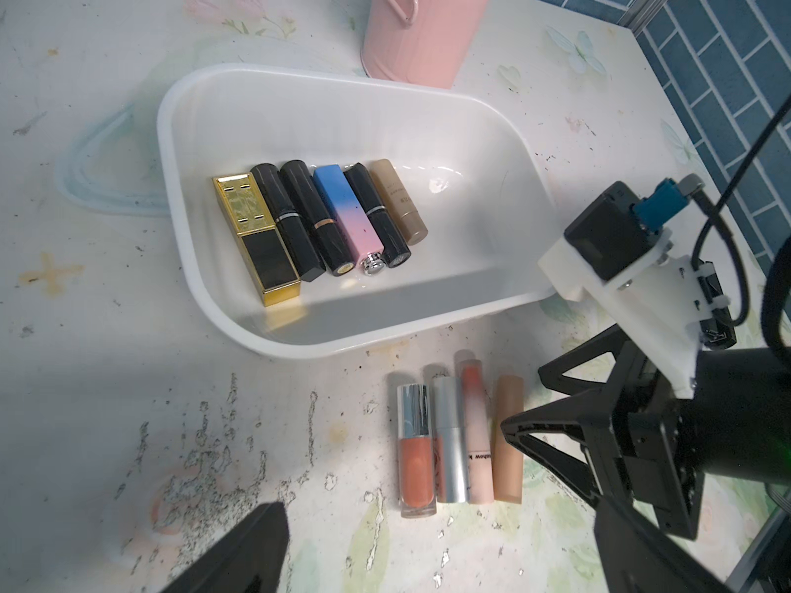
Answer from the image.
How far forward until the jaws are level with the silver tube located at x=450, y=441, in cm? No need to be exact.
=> Estimated 10 cm.
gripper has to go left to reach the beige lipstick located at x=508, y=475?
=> no
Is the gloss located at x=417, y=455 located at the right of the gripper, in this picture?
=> no
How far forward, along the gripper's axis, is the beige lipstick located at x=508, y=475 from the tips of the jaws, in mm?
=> 99 mm.
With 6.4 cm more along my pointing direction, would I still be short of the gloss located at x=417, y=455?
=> yes
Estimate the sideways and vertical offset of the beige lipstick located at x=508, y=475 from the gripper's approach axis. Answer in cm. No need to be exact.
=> Move the gripper 5 cm right and 11 cm down.
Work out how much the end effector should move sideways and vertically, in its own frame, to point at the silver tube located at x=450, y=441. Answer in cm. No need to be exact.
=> The sideways and vertical offset from the gripper's axis to the silver tube located at x=450, y=441 is 1 cm right and 8 cm down.
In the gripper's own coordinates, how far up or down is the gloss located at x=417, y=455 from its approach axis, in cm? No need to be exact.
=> In the gripper's own frame, the vertical correction needed to align with the gloss located at x=417, y=455 is 8 cm down.
